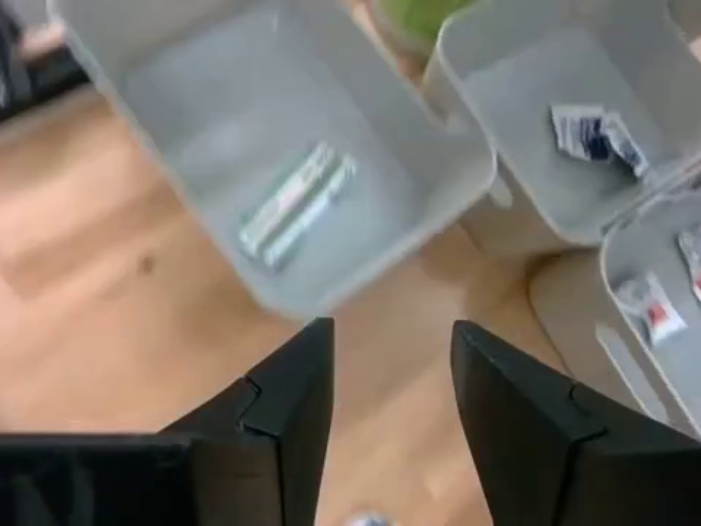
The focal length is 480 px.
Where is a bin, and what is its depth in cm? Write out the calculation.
Location: (241, 79)
Opposite edges: (170, 176), (362, 32)
Apparent size = √((362 - 170)² + (176 - 32)²) = 240 px
Physical size ≈ 13.7 cm
Depth = focal length · physical size / apparent size = 480 · 13.7 / 240 = 27.4 cm
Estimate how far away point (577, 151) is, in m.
0.323
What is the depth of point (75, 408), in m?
0.245
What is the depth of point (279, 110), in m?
0.299
